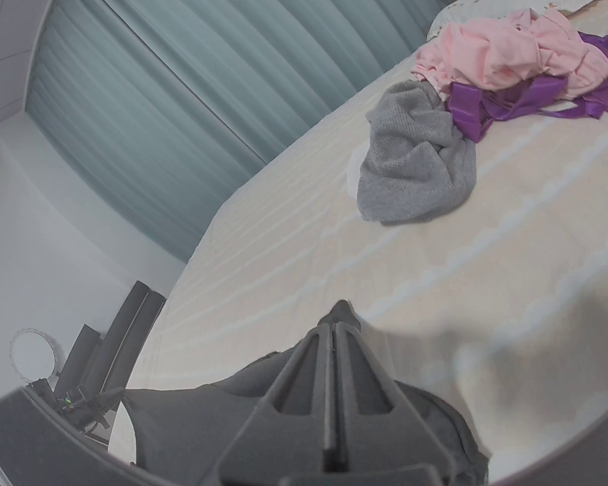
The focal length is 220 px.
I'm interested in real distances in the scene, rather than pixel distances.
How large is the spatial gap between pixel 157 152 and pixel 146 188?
1.421 ft

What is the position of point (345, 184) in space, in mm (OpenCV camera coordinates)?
(77, -107, 400)

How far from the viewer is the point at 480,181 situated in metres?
0.191

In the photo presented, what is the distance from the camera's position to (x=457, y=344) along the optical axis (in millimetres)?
137

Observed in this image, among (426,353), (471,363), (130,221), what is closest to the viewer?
(471,363)

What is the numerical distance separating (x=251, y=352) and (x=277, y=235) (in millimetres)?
251

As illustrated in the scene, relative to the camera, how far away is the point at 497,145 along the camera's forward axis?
0.192 m

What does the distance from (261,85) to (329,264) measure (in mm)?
1325

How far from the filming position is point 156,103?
1256mm

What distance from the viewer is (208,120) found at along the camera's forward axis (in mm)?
1330

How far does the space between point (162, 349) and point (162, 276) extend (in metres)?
2.073

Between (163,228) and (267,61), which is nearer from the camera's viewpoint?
(267,61)

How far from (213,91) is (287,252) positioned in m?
1.366

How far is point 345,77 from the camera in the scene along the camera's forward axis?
1068 mm

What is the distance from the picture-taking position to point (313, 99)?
1.180 m

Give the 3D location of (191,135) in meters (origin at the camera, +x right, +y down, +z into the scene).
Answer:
(-0.828, -0.740, 1.414)

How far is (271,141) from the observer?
1391mm

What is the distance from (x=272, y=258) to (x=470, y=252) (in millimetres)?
335

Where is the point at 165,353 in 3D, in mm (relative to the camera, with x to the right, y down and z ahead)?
(-387, 314, 557)

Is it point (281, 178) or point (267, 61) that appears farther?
point (267, 61)

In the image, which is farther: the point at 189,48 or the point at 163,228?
the point at 163,228

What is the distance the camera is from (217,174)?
1.619 m

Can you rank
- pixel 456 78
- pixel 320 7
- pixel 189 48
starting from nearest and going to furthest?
pixel 456 78, pixel 320 7, pixel 189 48
